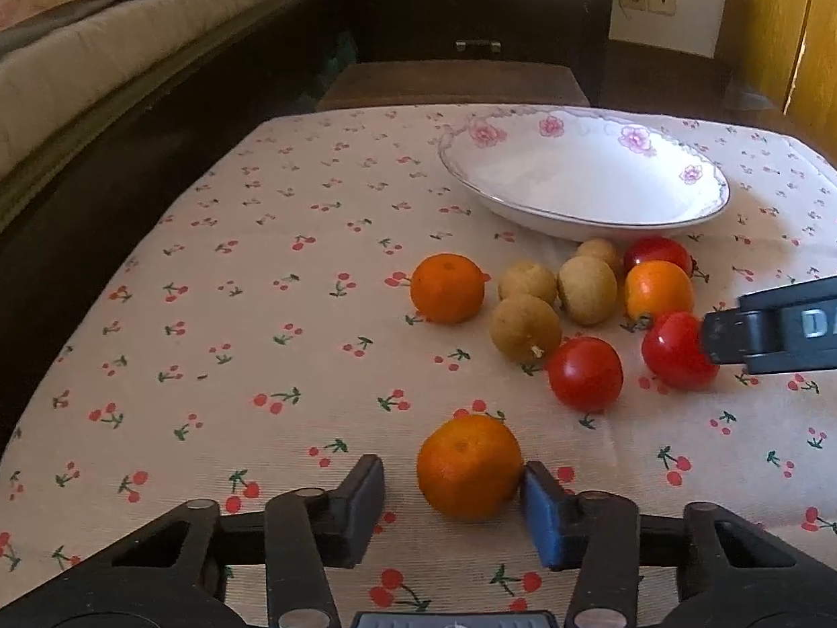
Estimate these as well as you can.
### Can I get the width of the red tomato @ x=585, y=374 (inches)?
1.2 inches

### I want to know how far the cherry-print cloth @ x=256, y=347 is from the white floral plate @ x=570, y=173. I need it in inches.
9.4 inches

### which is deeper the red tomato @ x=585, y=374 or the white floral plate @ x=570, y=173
The white floral plate

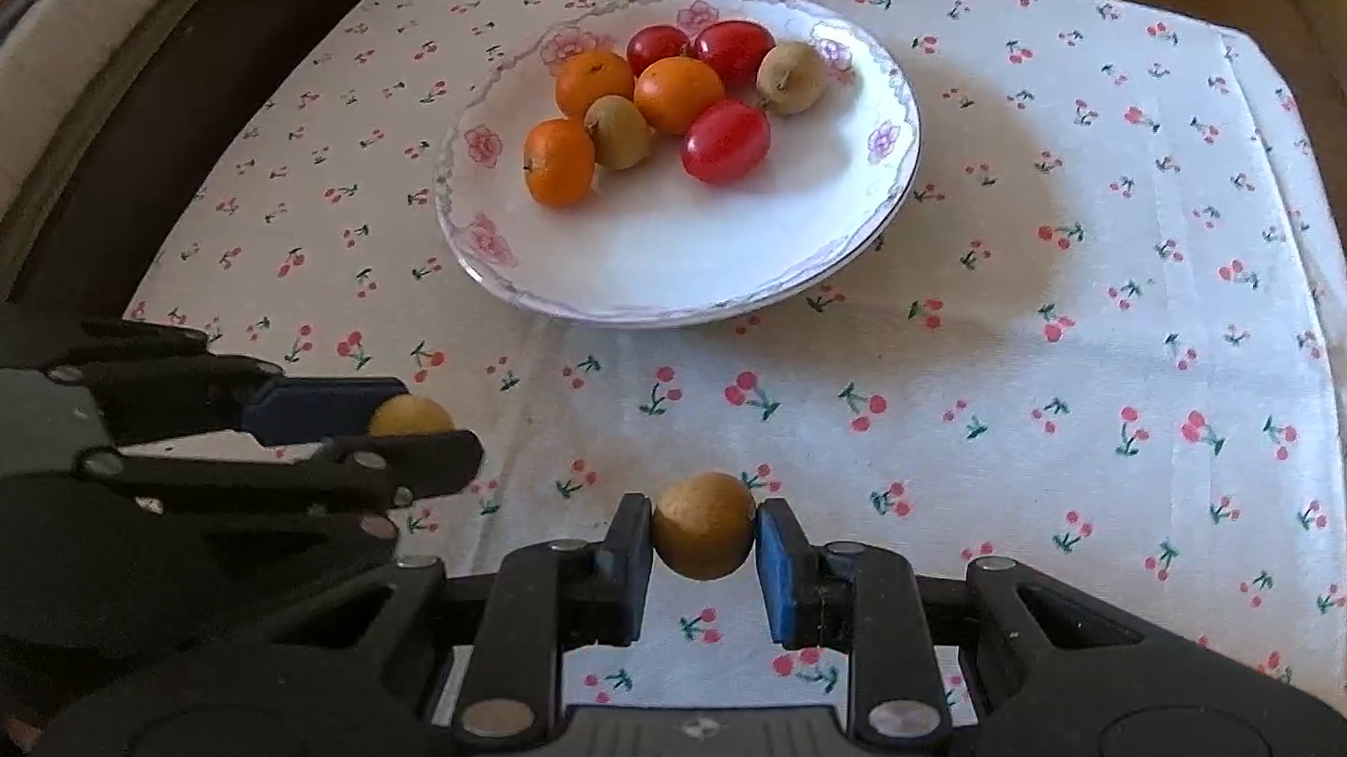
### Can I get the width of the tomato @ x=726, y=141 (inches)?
1.1 inches

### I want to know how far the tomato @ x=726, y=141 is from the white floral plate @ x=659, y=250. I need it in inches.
1.9 inches

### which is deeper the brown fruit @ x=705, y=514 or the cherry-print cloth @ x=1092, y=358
The cherry-print cloth

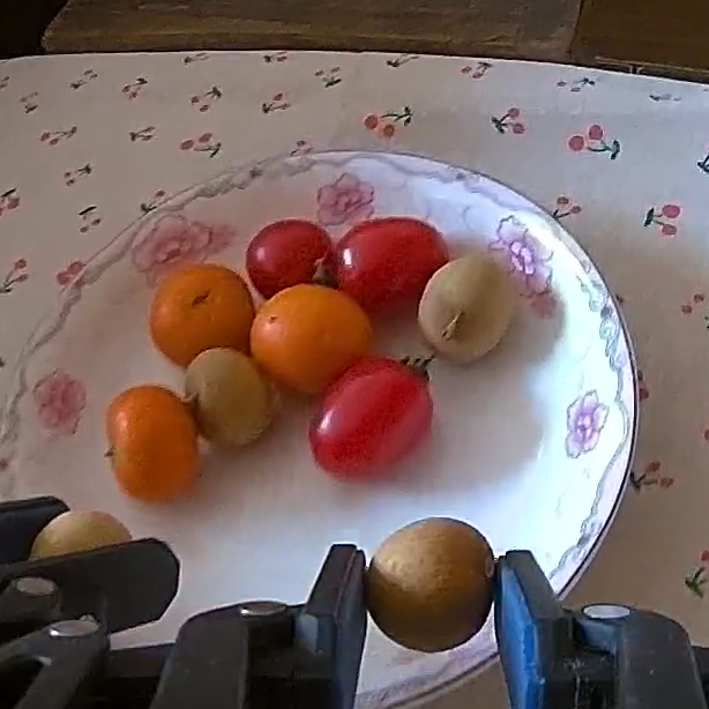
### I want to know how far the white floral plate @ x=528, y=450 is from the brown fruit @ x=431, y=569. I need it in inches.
4.2 inches

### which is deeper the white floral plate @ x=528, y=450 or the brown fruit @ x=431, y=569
The white floral plate

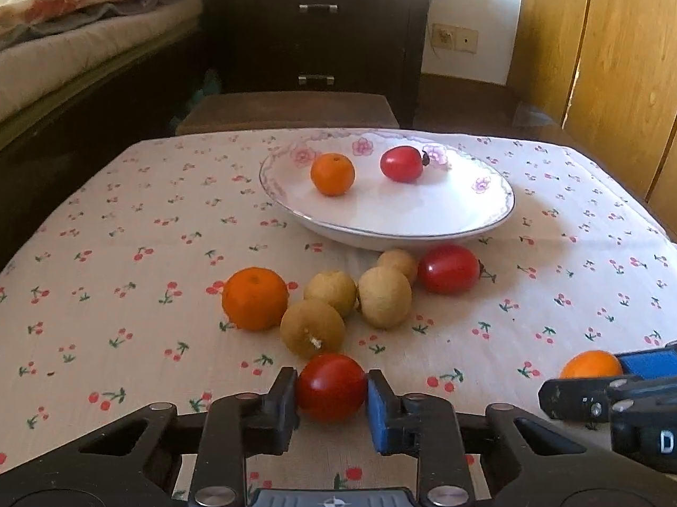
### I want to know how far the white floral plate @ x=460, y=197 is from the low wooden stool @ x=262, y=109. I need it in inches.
12.3 inches

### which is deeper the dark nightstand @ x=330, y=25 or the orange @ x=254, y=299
The dark nightstand

